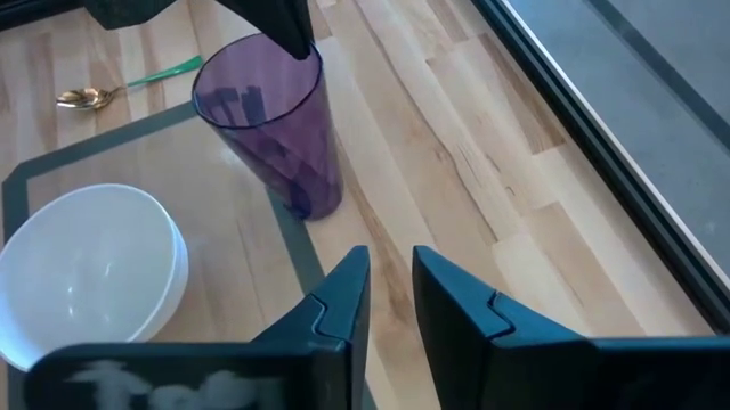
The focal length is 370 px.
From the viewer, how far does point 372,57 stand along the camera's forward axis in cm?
45.0

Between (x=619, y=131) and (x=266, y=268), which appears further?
(x=619, y=131)

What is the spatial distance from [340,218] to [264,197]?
0.274 ft

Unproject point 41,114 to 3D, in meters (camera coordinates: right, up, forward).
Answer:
(-0.389, 0.107, 0.444)

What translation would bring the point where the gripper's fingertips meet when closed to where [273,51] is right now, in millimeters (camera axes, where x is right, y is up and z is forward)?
(-74, 125, 151)

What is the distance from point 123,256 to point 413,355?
282 mm

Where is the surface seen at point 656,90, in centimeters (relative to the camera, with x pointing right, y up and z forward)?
(113.7, 43.7, 142.3)

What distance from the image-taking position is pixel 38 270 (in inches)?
12.24

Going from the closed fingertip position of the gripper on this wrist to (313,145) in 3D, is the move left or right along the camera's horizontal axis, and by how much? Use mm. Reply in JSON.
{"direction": "left", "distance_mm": 47}

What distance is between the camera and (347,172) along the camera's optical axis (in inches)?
15.38

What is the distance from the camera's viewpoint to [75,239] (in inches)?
12.88

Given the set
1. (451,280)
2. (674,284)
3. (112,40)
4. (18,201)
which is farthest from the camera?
(112,40)

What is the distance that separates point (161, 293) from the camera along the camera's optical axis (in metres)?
0.336

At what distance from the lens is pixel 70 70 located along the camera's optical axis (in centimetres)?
47.0

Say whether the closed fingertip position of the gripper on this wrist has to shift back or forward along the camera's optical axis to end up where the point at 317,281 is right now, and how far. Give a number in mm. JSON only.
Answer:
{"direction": "forward", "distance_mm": 238}

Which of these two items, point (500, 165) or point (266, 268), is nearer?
point (266, 268)

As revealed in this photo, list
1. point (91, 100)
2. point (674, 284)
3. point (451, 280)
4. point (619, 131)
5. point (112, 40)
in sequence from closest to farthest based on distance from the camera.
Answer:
1. point (451, 280)
2. point (674, 284)
3. point (91, 100)
4. point (112, 40)
5. point (619, 131)

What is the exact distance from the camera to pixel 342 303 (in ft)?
0.231

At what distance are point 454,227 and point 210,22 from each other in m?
0.414

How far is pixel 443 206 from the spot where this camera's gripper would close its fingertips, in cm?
27.0

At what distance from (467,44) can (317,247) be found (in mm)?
304

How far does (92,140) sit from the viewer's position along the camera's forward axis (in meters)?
0.425

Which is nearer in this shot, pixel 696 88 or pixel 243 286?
pixel 243 286

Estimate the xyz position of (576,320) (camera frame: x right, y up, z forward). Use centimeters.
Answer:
(18.6, -10.3, 32.1)

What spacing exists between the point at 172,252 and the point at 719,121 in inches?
72.53

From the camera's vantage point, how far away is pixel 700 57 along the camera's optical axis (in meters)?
1.470

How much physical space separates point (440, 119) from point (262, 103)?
0.209 metres
